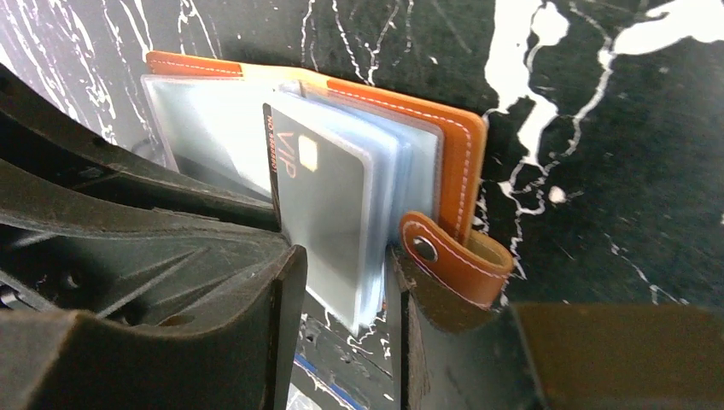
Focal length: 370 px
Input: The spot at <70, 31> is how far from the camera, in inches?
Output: It's about 10.7 inches away.
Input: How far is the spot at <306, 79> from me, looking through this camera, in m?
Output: Approximately 0.135 meters.
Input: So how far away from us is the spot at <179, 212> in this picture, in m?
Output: 0.144 meters or so.
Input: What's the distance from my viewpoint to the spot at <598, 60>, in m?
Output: Around 0.082 meters.
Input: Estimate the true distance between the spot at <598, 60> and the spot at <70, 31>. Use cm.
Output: Just about 34.3 centimeters.
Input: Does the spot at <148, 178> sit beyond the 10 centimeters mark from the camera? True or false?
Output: True.
